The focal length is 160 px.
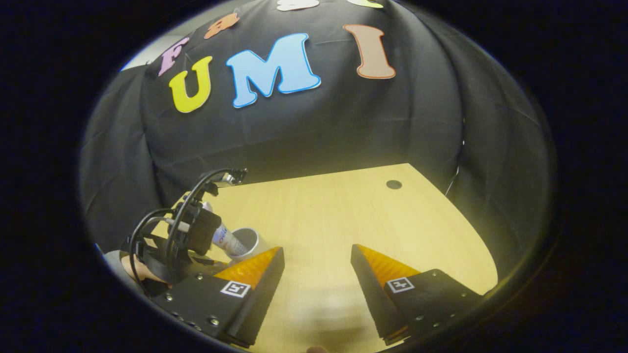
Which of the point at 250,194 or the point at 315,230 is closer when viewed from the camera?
the point at 315,230

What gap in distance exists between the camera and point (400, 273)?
78mm

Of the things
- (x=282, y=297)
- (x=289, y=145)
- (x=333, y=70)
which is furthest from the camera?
(x=289, y=145)

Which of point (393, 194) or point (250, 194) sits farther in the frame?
point (250, 194)

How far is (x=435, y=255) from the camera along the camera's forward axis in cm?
20.3

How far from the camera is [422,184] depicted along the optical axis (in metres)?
0.42

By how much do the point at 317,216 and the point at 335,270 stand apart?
16.9 cm

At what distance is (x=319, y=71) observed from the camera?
390mm

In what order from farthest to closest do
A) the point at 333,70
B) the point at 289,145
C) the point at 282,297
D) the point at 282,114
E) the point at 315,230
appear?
the point at 289,145
the point at 282,114
the point at 333,70
the point at 315,230
the point at 282,297

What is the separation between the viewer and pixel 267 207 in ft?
1.49

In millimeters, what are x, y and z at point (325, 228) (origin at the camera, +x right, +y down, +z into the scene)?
(26, 135, 343)

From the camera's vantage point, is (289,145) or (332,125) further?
(289,145)

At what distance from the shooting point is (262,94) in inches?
18.33

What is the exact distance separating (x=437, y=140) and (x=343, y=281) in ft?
1.92

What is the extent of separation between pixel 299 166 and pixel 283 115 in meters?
0.22

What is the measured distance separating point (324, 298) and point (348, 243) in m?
0.14

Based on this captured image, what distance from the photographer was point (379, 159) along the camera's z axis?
1.801ft

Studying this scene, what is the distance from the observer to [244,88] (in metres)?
0.46

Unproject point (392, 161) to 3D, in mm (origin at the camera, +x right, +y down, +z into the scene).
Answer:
(297, -66, 549)

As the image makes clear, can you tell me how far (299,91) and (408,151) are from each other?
0.45 meters

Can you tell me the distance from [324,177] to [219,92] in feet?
1.91

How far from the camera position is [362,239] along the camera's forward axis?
29.6 centimetres

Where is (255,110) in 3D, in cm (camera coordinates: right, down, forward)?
(-21.0, -27.2, 49.9)
